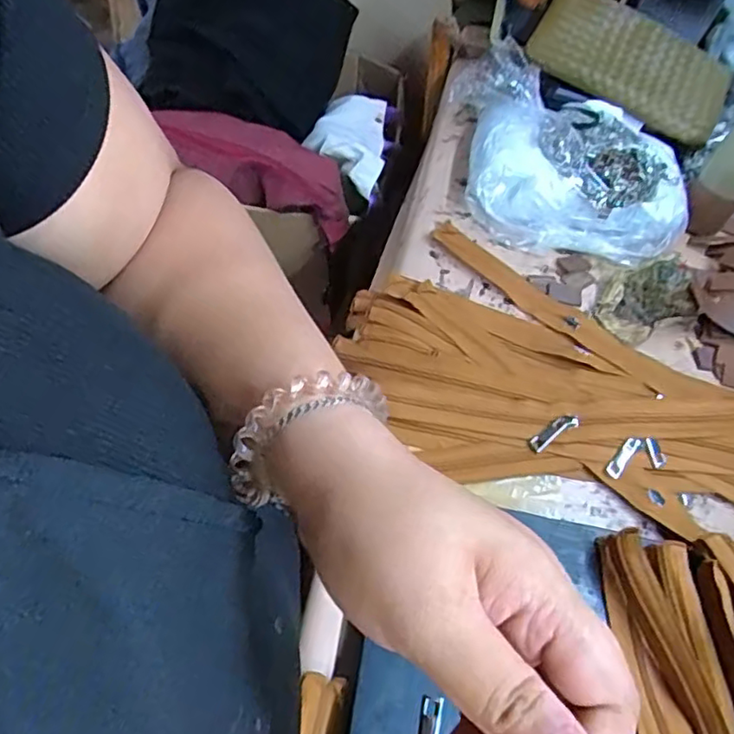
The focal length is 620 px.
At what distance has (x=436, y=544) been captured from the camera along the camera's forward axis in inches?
7.28

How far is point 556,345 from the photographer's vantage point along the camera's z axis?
50.2 centimetres

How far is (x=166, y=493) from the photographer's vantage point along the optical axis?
18.7cm

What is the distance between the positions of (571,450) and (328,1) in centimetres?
72.9

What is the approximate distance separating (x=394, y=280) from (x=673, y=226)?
0.28m

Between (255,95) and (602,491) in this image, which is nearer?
(602,491)

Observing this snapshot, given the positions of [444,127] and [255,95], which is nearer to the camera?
[444,127]

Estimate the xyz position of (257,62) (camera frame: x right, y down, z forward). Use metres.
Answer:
(-0.131, -0.364, 0.731)

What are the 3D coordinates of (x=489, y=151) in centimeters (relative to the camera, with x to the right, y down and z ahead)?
(11.5, -20.3, 57.1)

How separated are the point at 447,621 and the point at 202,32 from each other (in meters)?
0.73

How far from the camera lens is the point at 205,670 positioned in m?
0.18

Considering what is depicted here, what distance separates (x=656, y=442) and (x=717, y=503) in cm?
6.0

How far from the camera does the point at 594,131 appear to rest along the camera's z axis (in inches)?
22.41

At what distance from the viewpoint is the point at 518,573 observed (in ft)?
0.62

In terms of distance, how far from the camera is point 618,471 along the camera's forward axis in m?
0.44

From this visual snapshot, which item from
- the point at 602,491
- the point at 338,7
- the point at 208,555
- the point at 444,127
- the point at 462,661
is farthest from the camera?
the point at 338,7

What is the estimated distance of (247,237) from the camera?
30.7 cm

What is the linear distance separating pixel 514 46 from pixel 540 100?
0.237 feet

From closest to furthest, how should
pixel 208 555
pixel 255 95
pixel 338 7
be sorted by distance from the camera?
pixel 208 555 → pixel 255 95 → pixel 338 7

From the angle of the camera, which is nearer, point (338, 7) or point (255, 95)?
point (255, 95)

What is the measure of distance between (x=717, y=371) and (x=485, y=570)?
0.42 metres

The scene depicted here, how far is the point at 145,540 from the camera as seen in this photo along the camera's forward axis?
17.7cm

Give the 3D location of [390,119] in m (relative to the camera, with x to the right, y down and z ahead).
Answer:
(0.033, -0.339, 0.833)
